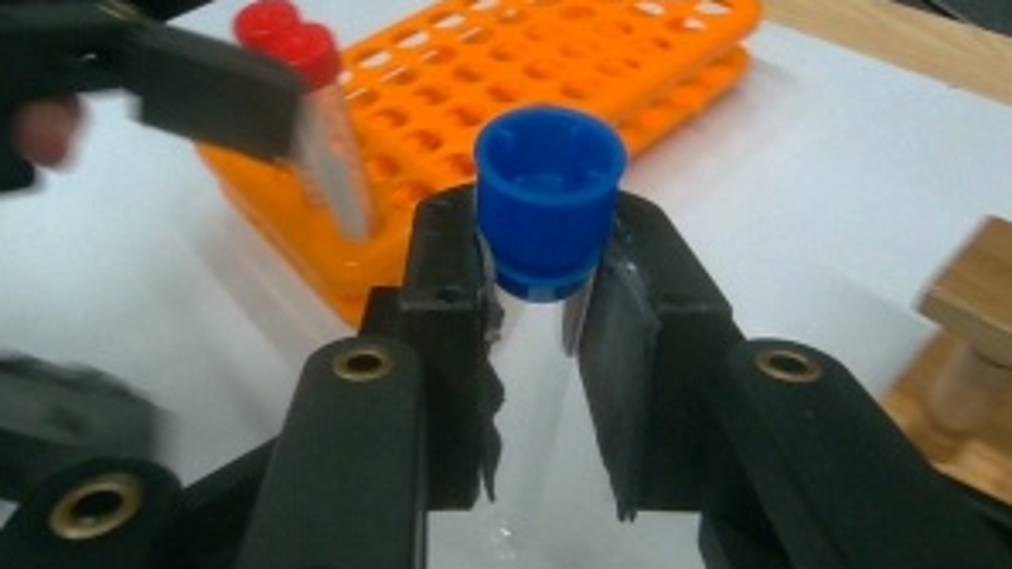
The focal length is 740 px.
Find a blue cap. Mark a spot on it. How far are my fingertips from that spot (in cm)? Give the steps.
Where the fingertips would meet: pixel (516, 267), depth ≈ 11.2 cm
Blue cap: pixel (546, 151), depth ≈ 7.7 cm
Ahead = object depth − fingertip depth = 7.7 − 11.2 = -3.5 cm
Right of the fingertips ≈ 0.0 cm
Down from the fingertips ≈ -1.5 cm
Distance = √(ahead² + right² + down²) = √((-3.5)² + 0.0² + (-1.5)²) = 3.8 cm
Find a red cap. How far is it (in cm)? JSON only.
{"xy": [270, 15], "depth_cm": 22.0}
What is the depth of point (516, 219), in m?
0.071
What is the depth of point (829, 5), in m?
0.458
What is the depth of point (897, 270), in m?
0.279
